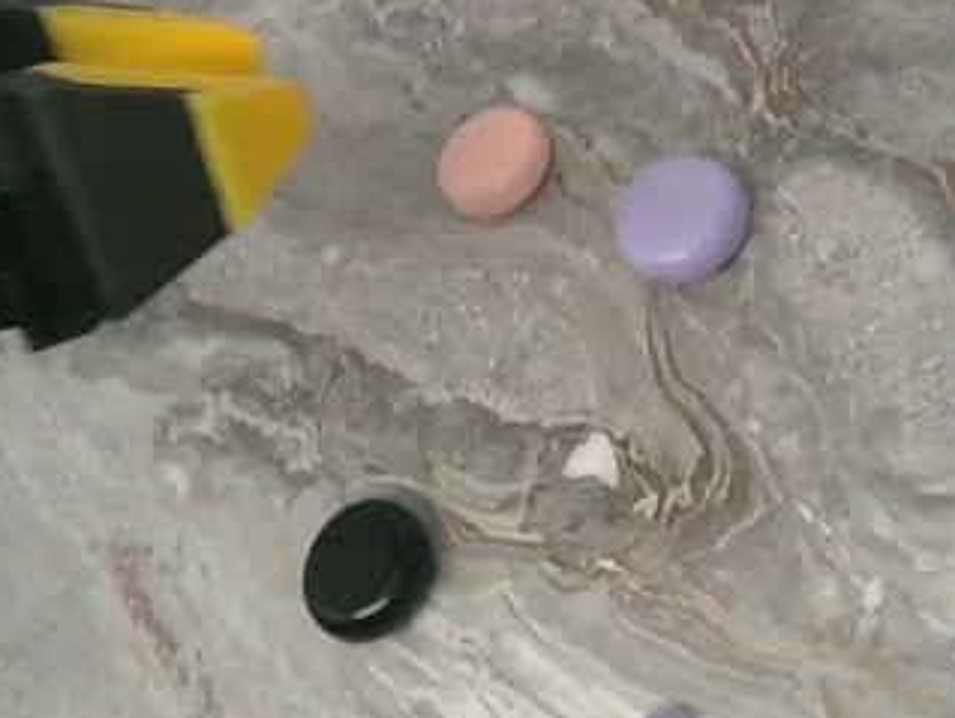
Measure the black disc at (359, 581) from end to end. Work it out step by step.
True size: about 4.9 cm
Opposite edges: (322, 628), (414, 513)
Size in pixels = sqrt((414 - 322)^2 + (628 - 513)^2) = 147 px
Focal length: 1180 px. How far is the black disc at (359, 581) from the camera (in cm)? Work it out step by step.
Depth = focal length * true size / size in pixels = 1180 * 4.9 / 147 = 39.3 cm
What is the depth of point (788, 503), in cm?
35.6
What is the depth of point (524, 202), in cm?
47.5
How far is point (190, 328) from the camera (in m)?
0.550
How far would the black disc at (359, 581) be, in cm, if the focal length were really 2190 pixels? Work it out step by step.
Depth = focal length * true size / size in pixels = 2190 * 4.9 / 147 = 73.0 cm
